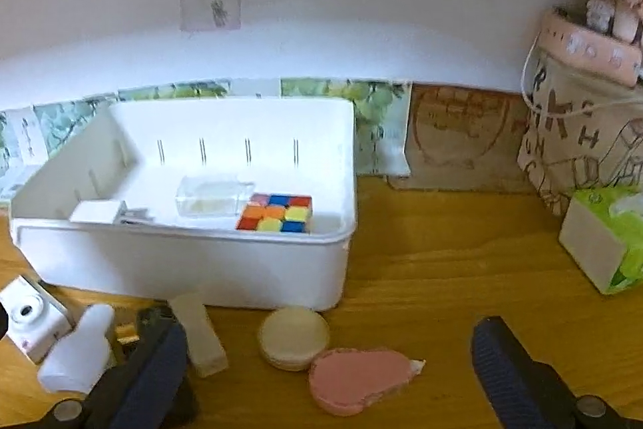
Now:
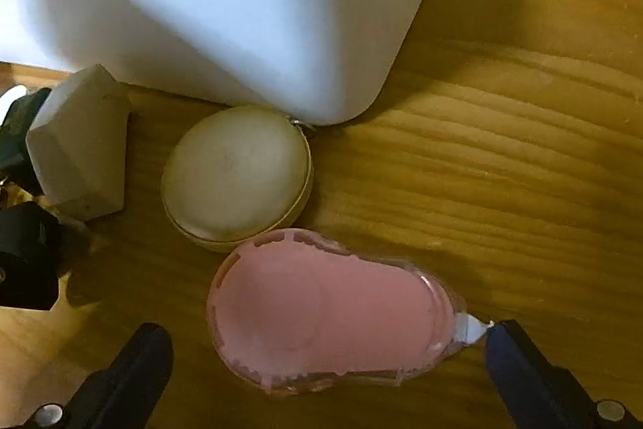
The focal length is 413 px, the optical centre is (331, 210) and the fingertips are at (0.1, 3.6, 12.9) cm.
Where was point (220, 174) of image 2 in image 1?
[293, 336]
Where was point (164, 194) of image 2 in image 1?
[265, 349]
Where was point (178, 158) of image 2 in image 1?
[265, 333]
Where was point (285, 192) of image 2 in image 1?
[325, 338]
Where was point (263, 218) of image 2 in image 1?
[320, 349]
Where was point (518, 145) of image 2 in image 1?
[411, 298]
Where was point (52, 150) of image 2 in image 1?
[199, 338]
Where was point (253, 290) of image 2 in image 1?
[329, 374]
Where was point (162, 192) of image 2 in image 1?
[263, 349]
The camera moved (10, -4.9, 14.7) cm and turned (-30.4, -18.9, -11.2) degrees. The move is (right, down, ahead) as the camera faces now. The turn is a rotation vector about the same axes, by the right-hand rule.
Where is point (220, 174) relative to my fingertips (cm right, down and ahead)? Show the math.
Same point in image 1: (293, 336)
Lens distortion: small
With the camera's turn undone = (293, 336) rotated by (30.4, 18.9, 11.2) degrees = (431, 115)
Parallax in x = 431 - 220 = 211 px
Pixels from centre = 431 - 331 = 100 px
Depth = (focal length × move right - pixels from centre × move ahead) / parallax = (413 × 10 - 100 × 14.7) / 211 = (4130 - 1470) / 211 = 2660 / 211 = 12.6 cm
Right of the camera = (x - centre x) × depth / focal length = (220 - 331) × 12.6 / 413 = -3.4 cm
Down from the camera = (y - centre y) × depth / focal length = (174 - 210) × 12.6 / 413 = -1.1 cm
From the fingertips = (right, down, depth) - fingertips = (-3.4, -1.1, 12.6) - (0.1, 3.6, 12.9) = (-3.5, -4.7, -0.3) cm
Is that point where the fingertips would close? no
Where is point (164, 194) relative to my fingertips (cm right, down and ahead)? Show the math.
Same point in image 1: (265, 349)
Lens distortion: small
With the camera's turn undone = (265, 349) rotated by (30.4, 18.9, 11.2) degrees = (401, 122)
Parallax in x = 401 - 164 = 237 px
Pixels from centre = 401 - 331 = 70 px
Depth = (focal length × move right - pixels from centre × move ahead) / parallax = (413 × 10 - 70 × 14.7) / 237 = (4130 - 1029) / 237 = 3101 / 237 = 13.1 cm
Right of the camera ≈ -5.6 cm
Down from the camera ≈ -0.5 cm
From the fingertips = (right, down, depth) - fingertips = (-5.6, -0.5, 13.1) - (0.1, 3.6, 12.9) = (-5.7, -4.1, 0.2) cm
Is that point where the fingertips would close? no
